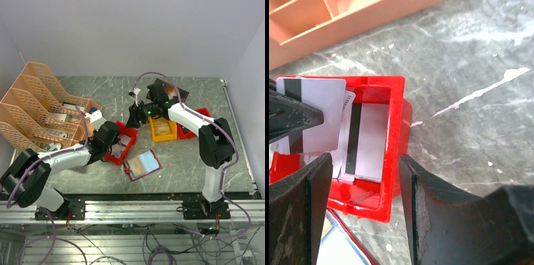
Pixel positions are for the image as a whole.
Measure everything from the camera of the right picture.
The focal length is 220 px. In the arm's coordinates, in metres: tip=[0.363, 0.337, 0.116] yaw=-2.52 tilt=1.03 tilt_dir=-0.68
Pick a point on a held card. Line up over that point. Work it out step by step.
Held card: at (322, 105)
Going straight down, the gripper lands at: (384, 154)
Error right in the image ≈ -0.051 m
Error up in the image ≈ 0.042 m
Image right, in the arm's axes = (cos(yaw), sin(yaw)) = (cos(-2.52), sin(-2.52)) = (-0.813, -0.582)
Image up, in the arm's axes = (-sin(yaw), cos(yaw)) = (0.582, -0.813)
Move = error right * image right + error up * image up = -0.051 * (-0.813, -0.582) + 0.042 * (0.582, -0.813) = (0.066, -0.004) m
Goal = tip + move = (0.363, 0.337) + (0.066, -0.004) = (0.429, 0.333) m
Length of the move = sqrt(0.066^2 + (-0.004)^2) = 0.066 m
Lined up to begin with (within 0.02 m)? 0.066 >= 0.02, so no
